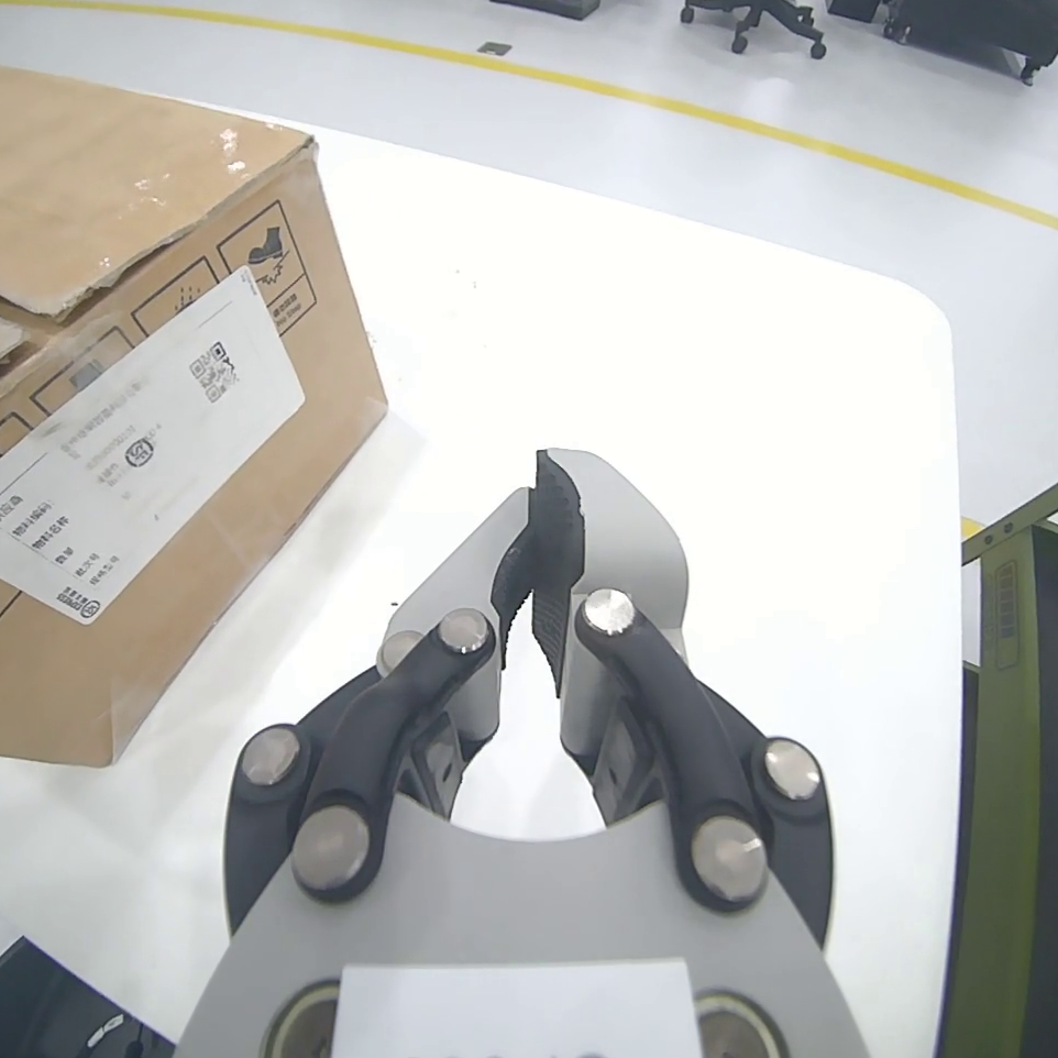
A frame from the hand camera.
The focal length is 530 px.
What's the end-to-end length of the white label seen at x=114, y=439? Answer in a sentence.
The longest visible dimension of the white label seen at x=114, y=439 is 12.7 cm.

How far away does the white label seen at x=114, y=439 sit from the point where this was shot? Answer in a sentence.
From where the picture was taken, the white label seen at x=114, y=439 is about 17.5 cm away.

